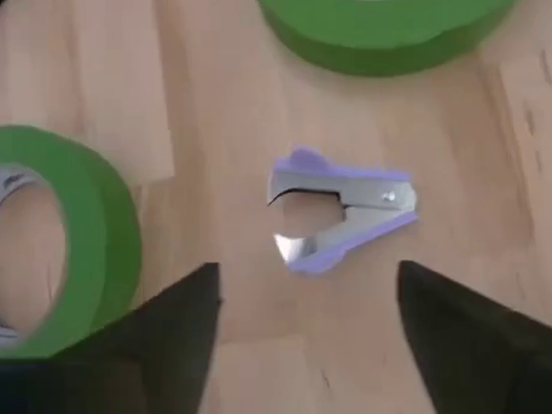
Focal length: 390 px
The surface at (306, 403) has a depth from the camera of 16.2 centimetres.
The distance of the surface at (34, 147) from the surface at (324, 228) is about 13.4 centimetres.
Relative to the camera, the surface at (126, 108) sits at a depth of 19.7 centimetres.
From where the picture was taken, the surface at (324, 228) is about 16.7 centimetres away.
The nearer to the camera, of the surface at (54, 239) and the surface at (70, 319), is the surface at (70, 319).
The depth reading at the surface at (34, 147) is 17.5 centimetres.
